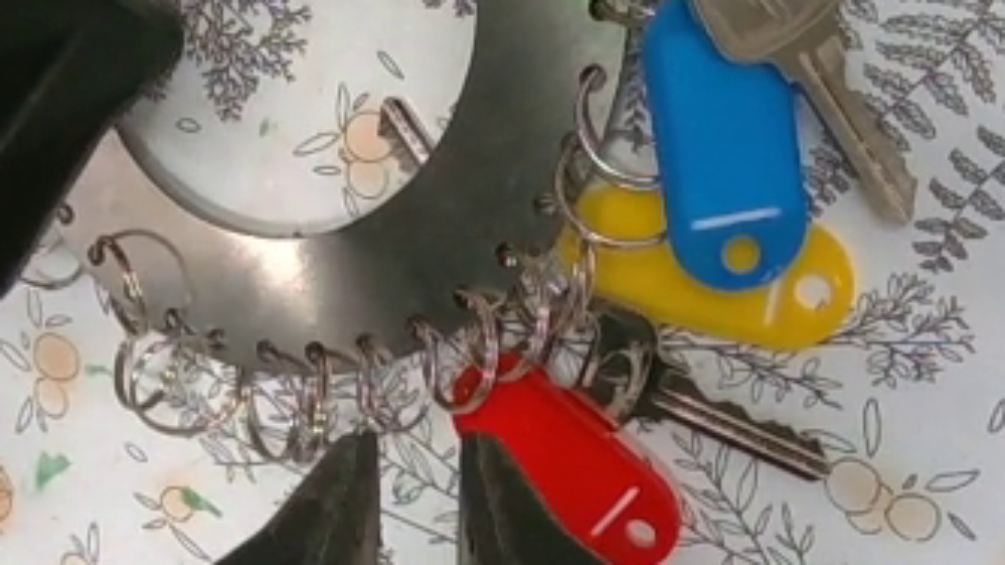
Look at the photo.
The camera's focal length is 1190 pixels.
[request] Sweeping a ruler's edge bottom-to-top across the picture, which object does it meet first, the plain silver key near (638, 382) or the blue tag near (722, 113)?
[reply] the plain silver key
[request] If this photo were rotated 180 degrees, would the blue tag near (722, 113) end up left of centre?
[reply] yes
